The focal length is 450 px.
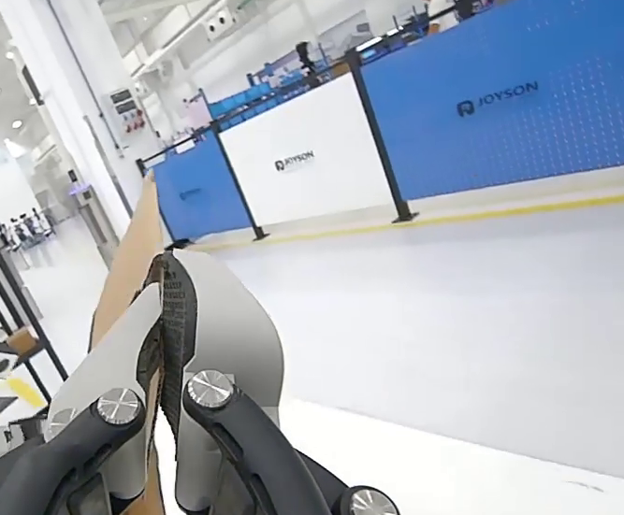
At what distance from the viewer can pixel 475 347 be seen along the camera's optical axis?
1.849 m

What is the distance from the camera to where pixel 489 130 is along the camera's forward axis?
9.768 ft

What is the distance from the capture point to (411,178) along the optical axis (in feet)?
10.994

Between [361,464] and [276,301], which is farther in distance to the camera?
[276,301]

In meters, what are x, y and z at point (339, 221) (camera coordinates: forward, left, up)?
(3.885, -0.161, 0.267)

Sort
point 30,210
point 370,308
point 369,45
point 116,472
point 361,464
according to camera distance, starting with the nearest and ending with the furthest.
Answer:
point 116,472 → point 361,464 → point 370,308 → point 369,45 → point 30,210

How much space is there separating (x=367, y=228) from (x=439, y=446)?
307.0cm

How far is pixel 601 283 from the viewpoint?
1988 mm

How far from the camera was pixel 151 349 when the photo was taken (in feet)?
0.346

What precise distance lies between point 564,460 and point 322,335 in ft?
3.805

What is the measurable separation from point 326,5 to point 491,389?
4.516 meters

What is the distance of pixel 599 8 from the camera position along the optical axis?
248.1 centimetres

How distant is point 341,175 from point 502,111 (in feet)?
3.763

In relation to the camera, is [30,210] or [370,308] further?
[30,210]

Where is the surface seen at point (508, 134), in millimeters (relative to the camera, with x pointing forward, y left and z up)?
(2930, -1071, 690)

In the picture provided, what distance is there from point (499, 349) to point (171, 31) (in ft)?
17.366

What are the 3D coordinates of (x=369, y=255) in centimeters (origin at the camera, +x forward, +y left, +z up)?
(302.3, -30.9, -0.7)

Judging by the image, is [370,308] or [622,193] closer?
[370,308]

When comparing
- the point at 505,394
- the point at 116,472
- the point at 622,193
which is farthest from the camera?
the point at 622,193

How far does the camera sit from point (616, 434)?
1.337 meters

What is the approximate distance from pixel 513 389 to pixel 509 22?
78.97 inches

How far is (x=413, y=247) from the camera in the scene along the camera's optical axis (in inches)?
114.70

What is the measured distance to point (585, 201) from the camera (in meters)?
2.706
